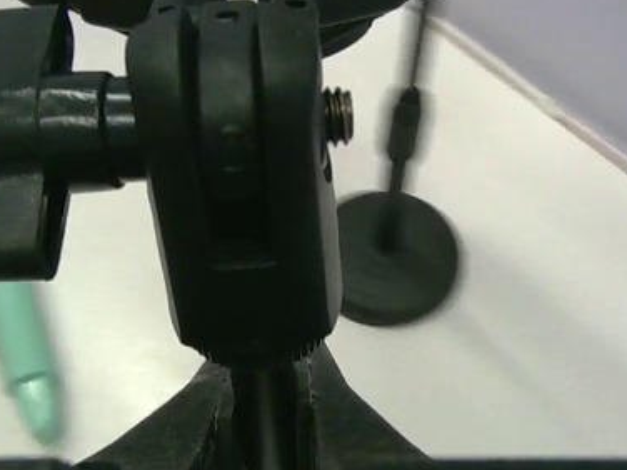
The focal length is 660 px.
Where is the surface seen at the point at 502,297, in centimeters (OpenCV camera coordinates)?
(12.9, 4.3, 44.9)

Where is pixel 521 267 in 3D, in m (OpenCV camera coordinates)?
(0.147, 0.023, 0.464)

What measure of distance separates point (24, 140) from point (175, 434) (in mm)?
44

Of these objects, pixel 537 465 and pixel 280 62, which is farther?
pixel 280 62

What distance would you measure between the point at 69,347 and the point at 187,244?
376 millimetres

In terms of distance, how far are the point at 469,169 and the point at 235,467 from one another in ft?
1.471

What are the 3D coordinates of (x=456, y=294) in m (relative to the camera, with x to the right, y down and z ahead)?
(0.098, 0.041, 0.450)

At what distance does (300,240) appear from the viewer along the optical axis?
0.284 ft

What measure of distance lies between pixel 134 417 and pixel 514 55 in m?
0.443

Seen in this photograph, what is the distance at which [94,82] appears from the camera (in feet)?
0.287

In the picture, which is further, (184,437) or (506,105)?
(506,105)

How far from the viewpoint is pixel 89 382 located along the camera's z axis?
1.345 feet

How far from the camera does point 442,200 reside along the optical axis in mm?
502

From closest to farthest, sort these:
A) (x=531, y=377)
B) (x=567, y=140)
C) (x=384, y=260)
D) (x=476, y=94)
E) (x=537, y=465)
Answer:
(x=537, y=465), (x=531, y=377), (x=384, y=260), (x=567, y=140), (x=476, y=94)

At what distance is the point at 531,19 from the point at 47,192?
1.797 ft

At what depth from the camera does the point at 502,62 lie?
0.604 meters

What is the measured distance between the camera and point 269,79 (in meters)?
0.078

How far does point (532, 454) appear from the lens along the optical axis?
382mm

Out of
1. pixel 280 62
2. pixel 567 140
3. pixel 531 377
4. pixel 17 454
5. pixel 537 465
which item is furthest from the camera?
pixel 567 140

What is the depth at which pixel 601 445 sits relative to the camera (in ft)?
1.264

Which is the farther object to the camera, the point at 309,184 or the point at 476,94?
the point at 476,94

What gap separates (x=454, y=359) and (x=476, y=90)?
10.44 inches

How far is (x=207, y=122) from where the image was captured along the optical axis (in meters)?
0.079
